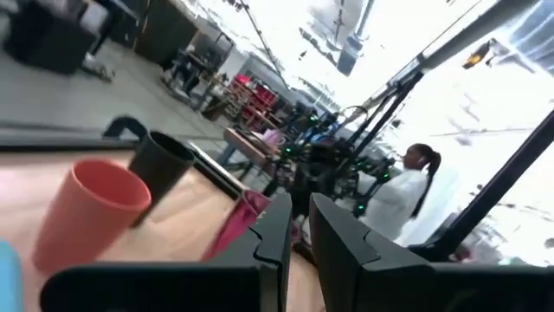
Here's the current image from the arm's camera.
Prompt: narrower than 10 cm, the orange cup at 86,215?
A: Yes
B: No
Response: A

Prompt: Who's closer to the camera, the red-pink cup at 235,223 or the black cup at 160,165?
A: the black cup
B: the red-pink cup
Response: B

